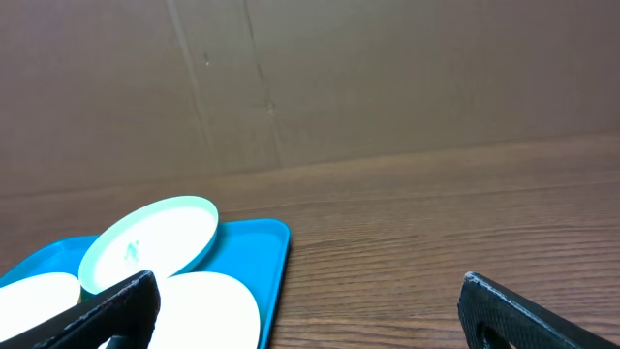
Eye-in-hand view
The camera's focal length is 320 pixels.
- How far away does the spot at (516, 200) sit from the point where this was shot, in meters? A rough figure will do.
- 0.42 meters
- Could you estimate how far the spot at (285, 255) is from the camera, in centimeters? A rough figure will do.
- 38 centimeters
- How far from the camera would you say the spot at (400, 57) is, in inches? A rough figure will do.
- 22 inches
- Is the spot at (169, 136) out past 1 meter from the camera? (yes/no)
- no
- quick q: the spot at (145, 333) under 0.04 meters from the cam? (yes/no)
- no
